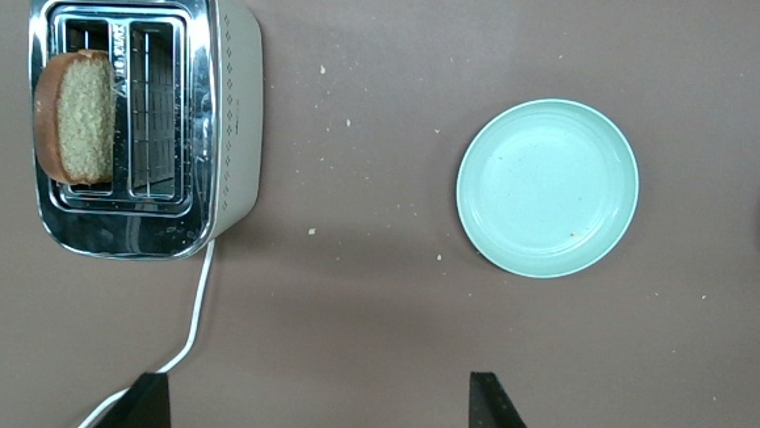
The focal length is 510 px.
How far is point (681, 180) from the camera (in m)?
0.57
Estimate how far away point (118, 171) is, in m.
0.41
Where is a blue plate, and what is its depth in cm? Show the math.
Location: (549, 172)
Opposite edges: (483, 253), (612, 124)
Size in the image = sqrt((612 - 483)^2 + (253 - 124)^2) = 182 px
Actual size ≈ 19.7 cm
Distance from the camera = focal length * actual size / size in the image = 510 * 19.7 / 182 = 55.2 cm
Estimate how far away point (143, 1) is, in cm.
38.6
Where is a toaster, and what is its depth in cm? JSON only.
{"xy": [181, 41], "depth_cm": 39.1}
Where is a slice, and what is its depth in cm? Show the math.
Location: (74, 93)
Opposite edges: (74, 53), (74, 184)
Size in the image = 184 - 53 = 131 px
Actual size ≈ 9.9 cm
Distance from the camera = focal length * actual size / size in the image = 510 * 9.9 / 131 = 38.5 cm
